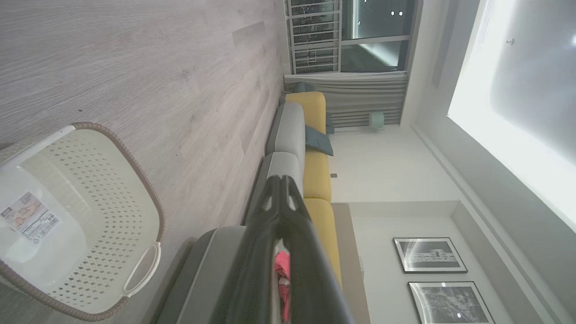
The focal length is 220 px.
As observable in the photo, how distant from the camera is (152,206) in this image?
1.611ft

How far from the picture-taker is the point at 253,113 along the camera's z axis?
1.895 meters

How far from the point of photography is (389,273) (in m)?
2.357

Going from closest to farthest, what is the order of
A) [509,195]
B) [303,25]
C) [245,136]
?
[245,136]
[509,195]
[303,25]

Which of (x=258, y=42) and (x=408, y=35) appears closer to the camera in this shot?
(x=258, y=42)

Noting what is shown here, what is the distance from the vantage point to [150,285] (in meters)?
0.642

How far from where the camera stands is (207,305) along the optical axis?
60.2 centimetres

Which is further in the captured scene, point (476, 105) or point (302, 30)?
point (302, 30)

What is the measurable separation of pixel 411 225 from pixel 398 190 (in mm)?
470

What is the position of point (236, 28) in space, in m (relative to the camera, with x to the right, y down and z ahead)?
(-0.347, -0.892, 1.531)

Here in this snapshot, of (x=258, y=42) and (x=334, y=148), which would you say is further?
(x=334, y=148)

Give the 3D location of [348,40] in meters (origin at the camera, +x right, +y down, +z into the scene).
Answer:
(1.194, -2.186, 4.145)

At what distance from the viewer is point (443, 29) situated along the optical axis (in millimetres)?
3529

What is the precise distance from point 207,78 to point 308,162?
78.13 inches

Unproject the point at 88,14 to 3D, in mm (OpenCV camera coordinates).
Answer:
(-463, -331, 491)

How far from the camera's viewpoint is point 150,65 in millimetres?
698

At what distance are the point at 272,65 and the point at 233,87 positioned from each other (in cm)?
171.8

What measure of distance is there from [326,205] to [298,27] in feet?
10.685

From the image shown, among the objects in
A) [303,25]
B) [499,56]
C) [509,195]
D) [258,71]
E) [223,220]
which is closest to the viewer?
[223,220]

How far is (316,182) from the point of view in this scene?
8.397ft

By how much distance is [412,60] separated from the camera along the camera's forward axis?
3.801 metres

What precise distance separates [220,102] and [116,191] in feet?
2.788

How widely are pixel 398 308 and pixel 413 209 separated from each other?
4.102 feet
